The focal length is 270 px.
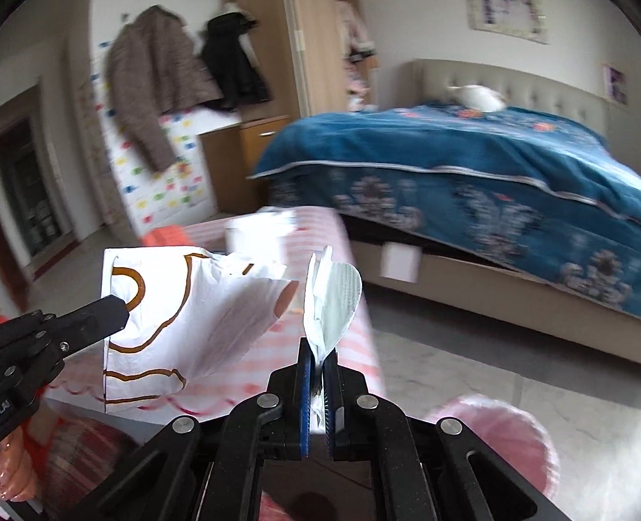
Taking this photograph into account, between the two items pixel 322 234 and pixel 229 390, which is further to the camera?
pixel 322 234

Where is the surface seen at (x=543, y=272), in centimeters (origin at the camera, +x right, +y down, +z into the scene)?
(49.6, 1.5, 45.1)

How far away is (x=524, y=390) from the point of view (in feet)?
1.764

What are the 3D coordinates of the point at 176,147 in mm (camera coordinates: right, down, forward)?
(-906, -740, 1448)

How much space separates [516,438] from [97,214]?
3547 millimetres

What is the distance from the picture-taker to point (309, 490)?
0.433 metres

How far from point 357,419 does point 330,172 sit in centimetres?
63.7

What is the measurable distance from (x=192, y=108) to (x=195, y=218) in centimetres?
77.0

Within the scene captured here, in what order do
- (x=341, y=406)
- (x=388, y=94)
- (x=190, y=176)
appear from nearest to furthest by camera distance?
(x=341, y=406)
(x=190, y=176)
(x=388, y=94)

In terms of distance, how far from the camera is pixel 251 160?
1479mm

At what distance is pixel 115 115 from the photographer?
3.375 ft

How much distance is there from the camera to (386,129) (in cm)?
56.1

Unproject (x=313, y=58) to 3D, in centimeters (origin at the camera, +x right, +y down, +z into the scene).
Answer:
(-4.0, -134.3, 143.4)

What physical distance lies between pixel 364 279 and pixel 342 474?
0.534 metres

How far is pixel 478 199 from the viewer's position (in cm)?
47.9

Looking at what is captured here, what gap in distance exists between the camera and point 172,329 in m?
0.141

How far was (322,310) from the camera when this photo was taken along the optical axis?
123 millimetres

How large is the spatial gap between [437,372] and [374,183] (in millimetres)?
531

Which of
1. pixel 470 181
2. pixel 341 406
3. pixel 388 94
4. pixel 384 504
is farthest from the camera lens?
pixel 388 94

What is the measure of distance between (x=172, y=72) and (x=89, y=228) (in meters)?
2.176

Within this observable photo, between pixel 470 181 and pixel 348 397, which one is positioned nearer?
pixel 348 397

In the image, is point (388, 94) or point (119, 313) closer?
point (119, 313)

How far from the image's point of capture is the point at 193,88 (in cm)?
126.3
